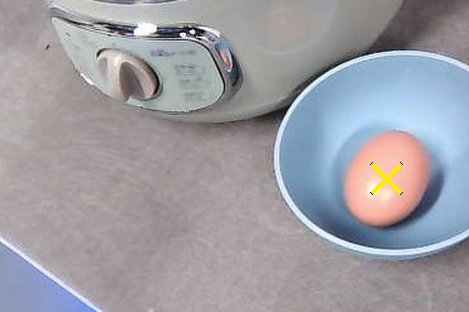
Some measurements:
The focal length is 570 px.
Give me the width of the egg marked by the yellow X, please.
Approx. 42 mm
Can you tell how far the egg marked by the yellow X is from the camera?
Approx. 315 mm
